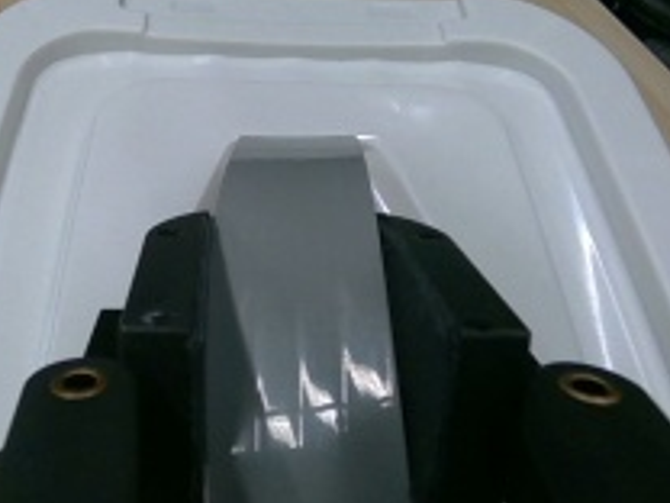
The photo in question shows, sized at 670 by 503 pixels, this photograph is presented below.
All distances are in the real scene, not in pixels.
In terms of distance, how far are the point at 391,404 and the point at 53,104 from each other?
0.409 feet

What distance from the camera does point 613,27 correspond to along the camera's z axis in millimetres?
427

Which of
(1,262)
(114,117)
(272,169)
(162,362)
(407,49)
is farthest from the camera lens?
(407,49)

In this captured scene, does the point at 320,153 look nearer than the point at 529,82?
Yes

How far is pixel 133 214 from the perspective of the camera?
14.9cm

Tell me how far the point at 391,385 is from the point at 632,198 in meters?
0.110

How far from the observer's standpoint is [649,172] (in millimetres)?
179

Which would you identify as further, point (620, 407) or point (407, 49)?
point (407, 49)

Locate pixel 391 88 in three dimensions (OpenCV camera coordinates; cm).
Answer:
(1.4, -4.3, 18.8)

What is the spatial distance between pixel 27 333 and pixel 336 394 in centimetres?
6.8

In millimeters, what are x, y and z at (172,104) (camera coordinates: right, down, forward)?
(-41, -37, 171)

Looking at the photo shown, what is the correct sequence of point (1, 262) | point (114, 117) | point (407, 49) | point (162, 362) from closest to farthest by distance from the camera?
point (162, 362)
point (1, 262)
point (114, 117)
point (407, 49)

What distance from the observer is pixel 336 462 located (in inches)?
3.10

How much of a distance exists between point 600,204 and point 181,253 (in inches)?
4.76

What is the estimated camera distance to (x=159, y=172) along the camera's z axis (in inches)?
6.24

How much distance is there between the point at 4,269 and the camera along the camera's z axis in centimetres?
13.3

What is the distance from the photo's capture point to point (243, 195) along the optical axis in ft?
0.322

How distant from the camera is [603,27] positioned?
426 mm

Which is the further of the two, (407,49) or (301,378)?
(407,49)

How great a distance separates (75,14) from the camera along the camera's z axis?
175 mm

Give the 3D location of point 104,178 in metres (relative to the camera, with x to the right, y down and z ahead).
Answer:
(-0.053, -0.017, 0.156)

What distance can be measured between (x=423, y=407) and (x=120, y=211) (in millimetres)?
92
